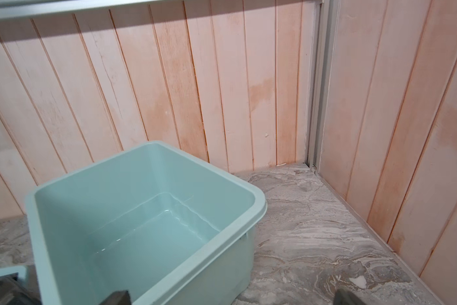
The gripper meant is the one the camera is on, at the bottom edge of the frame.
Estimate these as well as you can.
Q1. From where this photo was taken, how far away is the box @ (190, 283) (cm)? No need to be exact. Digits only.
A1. 20

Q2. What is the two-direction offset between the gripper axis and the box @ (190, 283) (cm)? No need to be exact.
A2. 4 left; 8 down

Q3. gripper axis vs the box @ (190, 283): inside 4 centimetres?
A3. no

